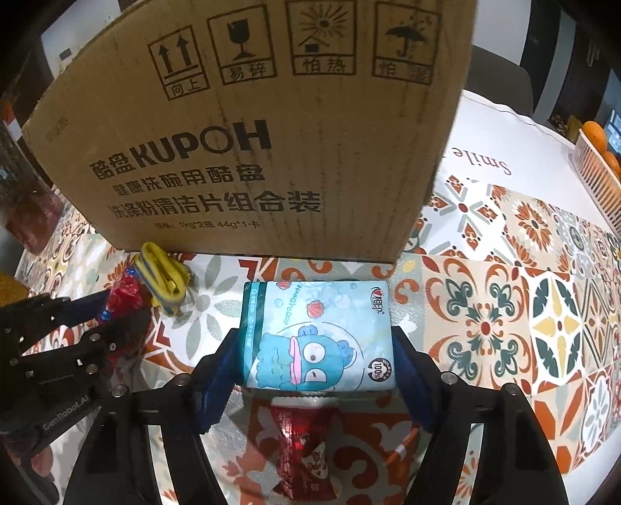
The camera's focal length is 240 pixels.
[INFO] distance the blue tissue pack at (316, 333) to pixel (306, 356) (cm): 1.1
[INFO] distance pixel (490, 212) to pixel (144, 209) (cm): 25.3
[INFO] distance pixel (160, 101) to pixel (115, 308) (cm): 12.1
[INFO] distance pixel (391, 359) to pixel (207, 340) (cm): 10.4
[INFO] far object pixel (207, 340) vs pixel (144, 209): pixel (207, 340)
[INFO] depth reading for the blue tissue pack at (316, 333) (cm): 10.0
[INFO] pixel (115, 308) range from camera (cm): 10.8
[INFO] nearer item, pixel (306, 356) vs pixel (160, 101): pixel (160, 101)
